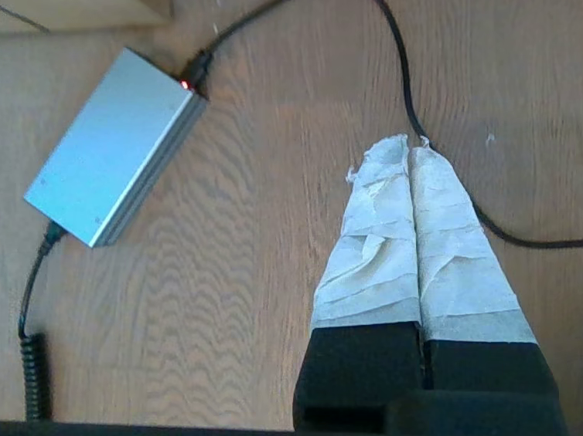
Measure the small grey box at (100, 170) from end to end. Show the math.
True span ≈ 21.8 cm
Endpoints: (63, 227), (165, 74)
Apparent span = √((165 − 63)² + (227 − 74)²) = 184 px
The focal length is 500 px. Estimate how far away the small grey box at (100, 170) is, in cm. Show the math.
Depth = focal length × true span ÷ apparent span = 500 × 21.8 ÷ 184 = 59.2 cm
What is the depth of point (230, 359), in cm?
62.6
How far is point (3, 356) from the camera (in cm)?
65.1
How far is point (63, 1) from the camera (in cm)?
53.6
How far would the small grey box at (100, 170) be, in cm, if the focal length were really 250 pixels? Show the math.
Depth = focal length × true span ÷ apparent span = 250 × 21.8 ÷ 184 = 29.6 cm
